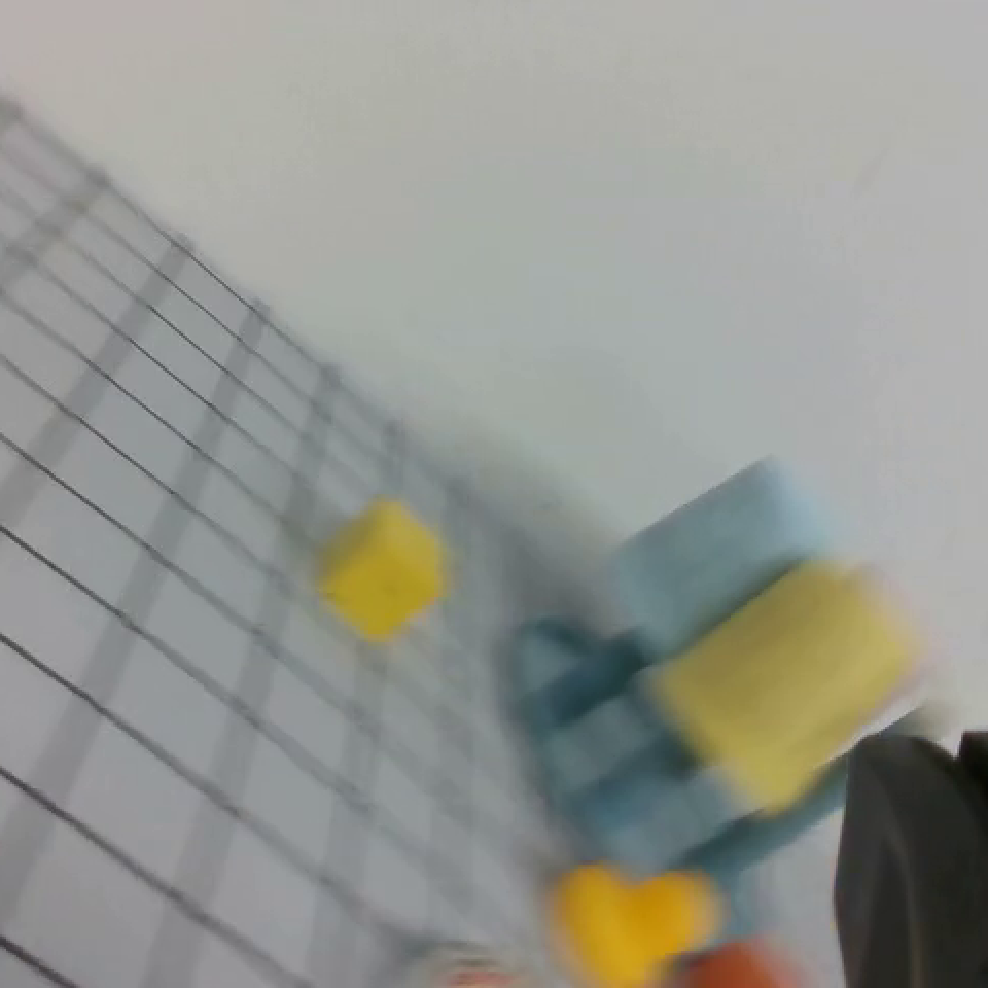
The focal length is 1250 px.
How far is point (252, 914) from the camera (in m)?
0.341
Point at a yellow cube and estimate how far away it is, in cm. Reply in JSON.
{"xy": [381, 567], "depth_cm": 48.7}
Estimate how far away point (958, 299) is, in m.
0.698
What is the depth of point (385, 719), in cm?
47.3
